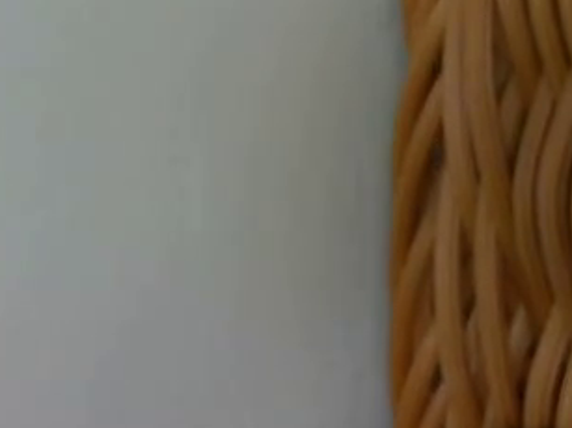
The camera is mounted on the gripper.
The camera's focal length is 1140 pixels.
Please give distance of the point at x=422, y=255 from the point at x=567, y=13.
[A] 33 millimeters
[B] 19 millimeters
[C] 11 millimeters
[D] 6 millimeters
[A]
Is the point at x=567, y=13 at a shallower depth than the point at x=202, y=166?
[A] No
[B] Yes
[B]
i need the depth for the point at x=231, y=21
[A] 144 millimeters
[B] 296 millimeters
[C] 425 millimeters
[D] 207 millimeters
[A]
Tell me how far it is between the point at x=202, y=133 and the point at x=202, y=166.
4 millimeters
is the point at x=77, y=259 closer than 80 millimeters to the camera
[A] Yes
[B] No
[B]
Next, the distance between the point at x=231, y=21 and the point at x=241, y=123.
13 millimeters
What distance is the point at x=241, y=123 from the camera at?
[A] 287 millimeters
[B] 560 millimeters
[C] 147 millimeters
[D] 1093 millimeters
[C]
